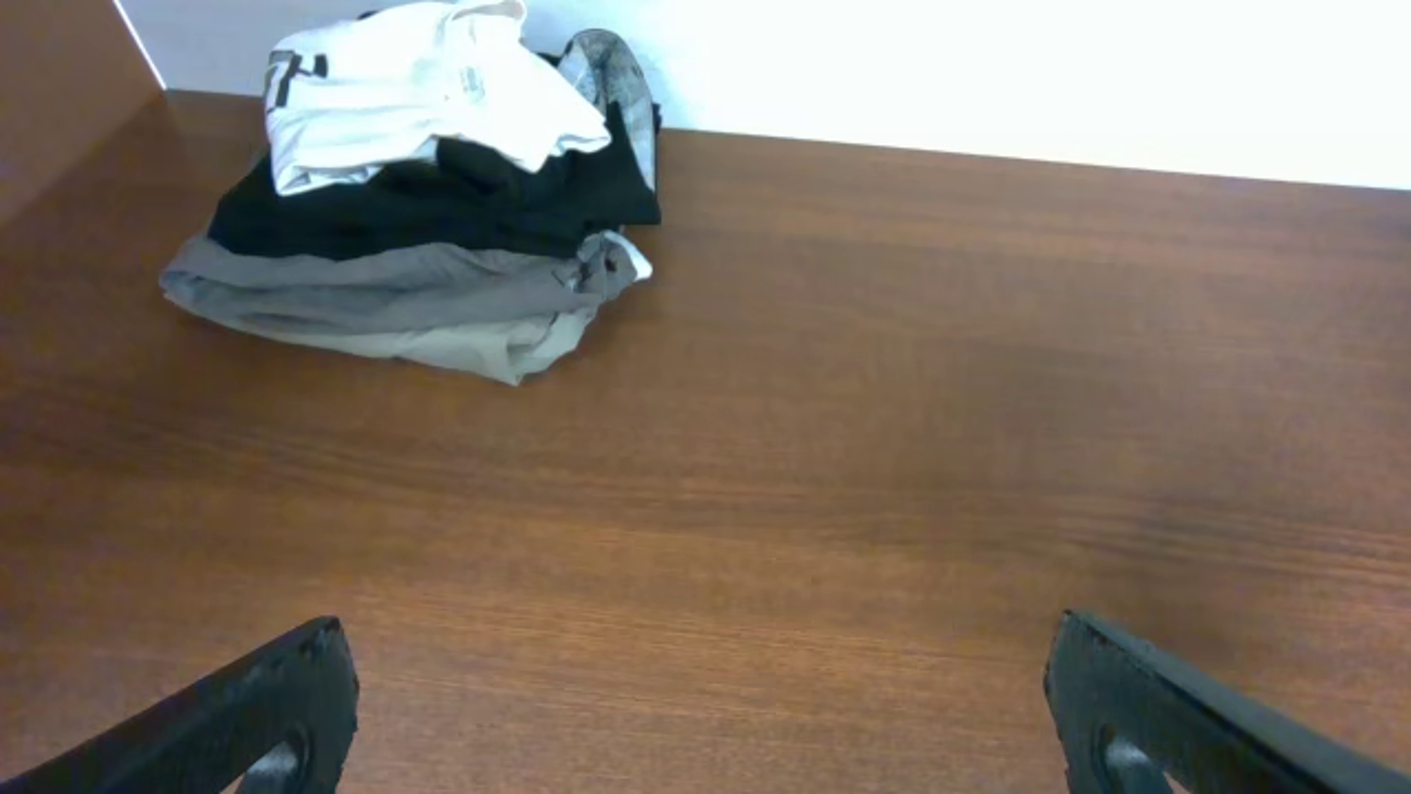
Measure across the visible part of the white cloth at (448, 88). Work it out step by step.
Actual span ≈ 19.8 cm
Edge pixels: (265, 106), (563, 78)
Span in the image = √((563 − 265)² + (106 − 78)²) = 299 px
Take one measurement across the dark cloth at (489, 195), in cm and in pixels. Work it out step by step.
Actual span ≈ 27.1 cm
Edge pixels: (213, 238), (640, 173)
Span in the image = √((640 − 213)² + (238 − 173)²) = 432 px
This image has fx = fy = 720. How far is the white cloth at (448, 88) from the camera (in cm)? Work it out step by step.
Distance from the camera = focal length × actual span / span in the image = 720 × 19.8 / 299 = 47.7 cm
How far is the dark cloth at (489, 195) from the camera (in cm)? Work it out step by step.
Distance from the camera = focal length × actual span / span in the image = 720 × 27.1 / 432 = 45.2 cm
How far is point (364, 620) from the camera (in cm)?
36.0
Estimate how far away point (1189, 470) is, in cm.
44.5
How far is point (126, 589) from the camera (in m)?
0.364
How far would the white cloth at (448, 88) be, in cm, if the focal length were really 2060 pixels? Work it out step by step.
Distance from the camera = focal length × actual span / span in the image = 2060 × 19.8 / 299 = 136.4 cm
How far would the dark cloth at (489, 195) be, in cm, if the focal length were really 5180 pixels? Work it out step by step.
Distance from the camera = focal length × actual span / span in the image = 5180 × 27.1 / 432 = 324.9 cm
